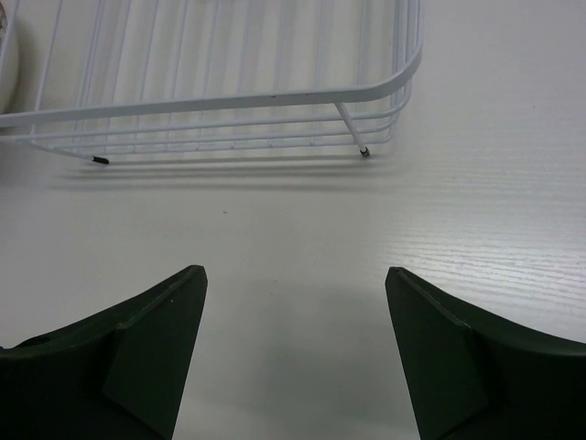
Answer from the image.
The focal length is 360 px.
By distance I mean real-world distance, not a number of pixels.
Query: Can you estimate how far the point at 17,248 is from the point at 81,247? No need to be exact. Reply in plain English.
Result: About 8 cm.
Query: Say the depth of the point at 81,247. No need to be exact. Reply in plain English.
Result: Roughly 31 cm.
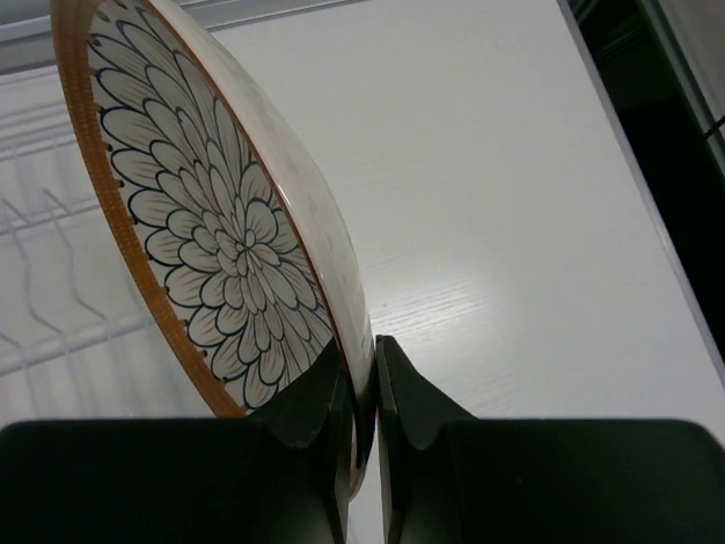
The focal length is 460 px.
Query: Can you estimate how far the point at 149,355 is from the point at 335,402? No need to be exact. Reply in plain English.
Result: About 32 cm.
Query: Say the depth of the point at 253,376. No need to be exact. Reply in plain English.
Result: Roughly 23 cm.
